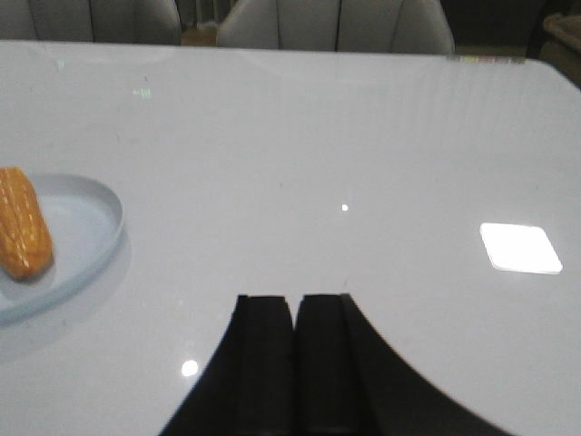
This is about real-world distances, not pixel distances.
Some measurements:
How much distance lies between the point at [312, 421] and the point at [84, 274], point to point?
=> Going straight from the point at [312, 421] to the point at [84, 274] covers 304 mm.
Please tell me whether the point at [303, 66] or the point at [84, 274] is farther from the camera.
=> As for the point at [303, 66] and the point at [84, 274], the farther away is the point at [303, 66].
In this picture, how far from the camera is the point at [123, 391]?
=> The point at [123, 391] has a depth from the camera of 267 mm.
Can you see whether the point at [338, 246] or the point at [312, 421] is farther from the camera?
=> Of the point at [338, 246] and the point at [312, 421], the one farther from the camera is the point at [338, 246].
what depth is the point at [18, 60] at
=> The point at [18, 60] is at a depth of 769 mm.
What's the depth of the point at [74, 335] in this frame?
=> The distance from the camera to the point at [74, 335] is 300 mm.
